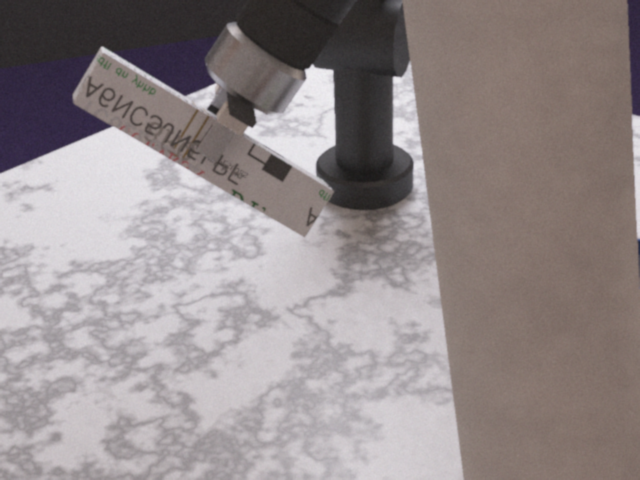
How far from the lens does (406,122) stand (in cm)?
140.4

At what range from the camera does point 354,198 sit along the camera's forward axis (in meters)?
1.212

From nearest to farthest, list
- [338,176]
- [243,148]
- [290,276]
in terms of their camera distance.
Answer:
[243,148]
[290,276]
[338,176]

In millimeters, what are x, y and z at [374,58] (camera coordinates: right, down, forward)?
(55, -185, 1134)

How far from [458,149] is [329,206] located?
89.1 cm

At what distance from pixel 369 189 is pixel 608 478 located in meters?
0.832

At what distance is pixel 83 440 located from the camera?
3.019 feet

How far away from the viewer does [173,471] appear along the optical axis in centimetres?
88.6

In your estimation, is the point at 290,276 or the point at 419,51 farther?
the point at 290,276

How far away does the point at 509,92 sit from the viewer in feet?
1.065

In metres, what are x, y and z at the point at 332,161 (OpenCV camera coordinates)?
(0.014, -0.088, 1.247)

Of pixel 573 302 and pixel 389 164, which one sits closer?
pixel 573 302

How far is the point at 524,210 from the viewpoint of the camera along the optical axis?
0.340 metres

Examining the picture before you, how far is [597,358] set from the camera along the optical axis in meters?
0.364

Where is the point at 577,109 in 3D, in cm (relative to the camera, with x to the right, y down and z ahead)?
(7.6, -3.8, 32.8)

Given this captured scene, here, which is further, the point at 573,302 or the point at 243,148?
the point at 243,148

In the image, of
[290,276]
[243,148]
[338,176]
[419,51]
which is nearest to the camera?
[419,51]

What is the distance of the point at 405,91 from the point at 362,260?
416mm

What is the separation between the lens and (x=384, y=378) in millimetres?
975

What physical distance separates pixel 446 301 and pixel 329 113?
1068mm

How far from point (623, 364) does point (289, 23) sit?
17.91 inches

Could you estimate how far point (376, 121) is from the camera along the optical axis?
3.904 feet

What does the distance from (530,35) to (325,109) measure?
1134 mm
